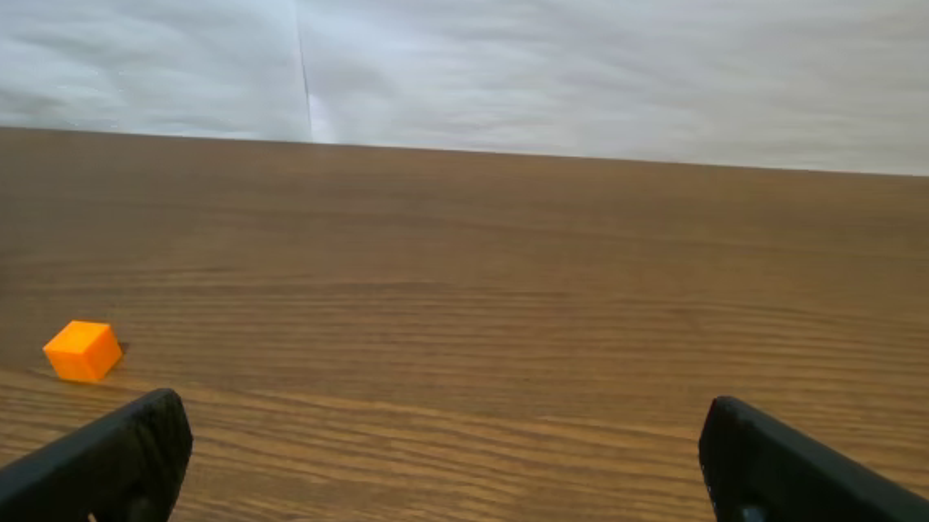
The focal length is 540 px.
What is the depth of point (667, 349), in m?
0.366
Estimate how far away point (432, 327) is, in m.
0.382
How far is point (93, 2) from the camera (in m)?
0.590
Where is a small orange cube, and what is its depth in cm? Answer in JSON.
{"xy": [82, 351], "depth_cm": 31.9}
